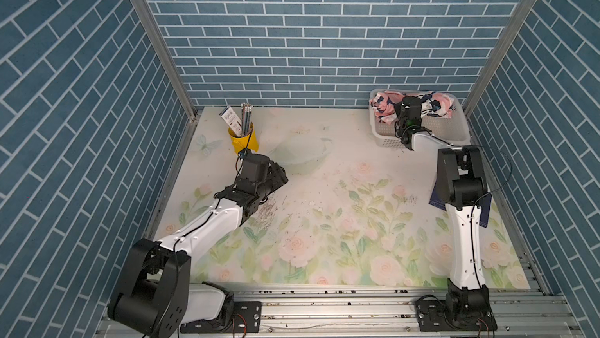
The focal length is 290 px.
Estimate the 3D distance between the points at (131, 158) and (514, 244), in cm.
119.9
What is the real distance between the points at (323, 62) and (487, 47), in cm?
59.5
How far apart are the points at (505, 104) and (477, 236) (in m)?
0.589
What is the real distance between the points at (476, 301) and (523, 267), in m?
0.321
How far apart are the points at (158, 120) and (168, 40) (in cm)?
28.5
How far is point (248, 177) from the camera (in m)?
0.677
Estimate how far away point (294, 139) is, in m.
1.145
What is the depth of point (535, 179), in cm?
88.2
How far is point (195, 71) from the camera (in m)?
1.105
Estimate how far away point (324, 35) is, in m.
0.990
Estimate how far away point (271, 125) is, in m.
1.190
